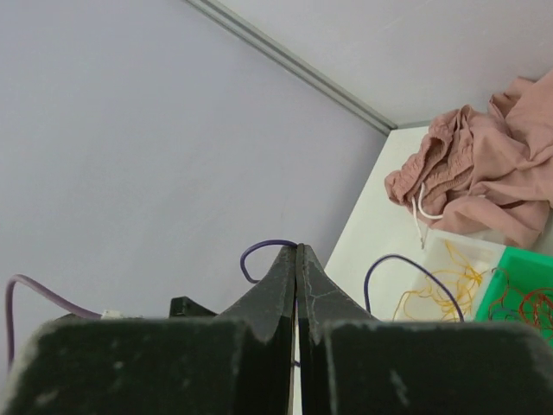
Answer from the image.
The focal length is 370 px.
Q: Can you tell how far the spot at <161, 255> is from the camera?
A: 818 mm
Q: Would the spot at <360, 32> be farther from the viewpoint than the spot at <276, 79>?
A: nope
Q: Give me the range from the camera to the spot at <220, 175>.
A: 835 mm
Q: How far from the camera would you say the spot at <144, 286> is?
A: 815 mm
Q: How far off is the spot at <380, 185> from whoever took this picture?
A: 829 mm
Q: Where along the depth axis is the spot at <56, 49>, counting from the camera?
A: 718 mm
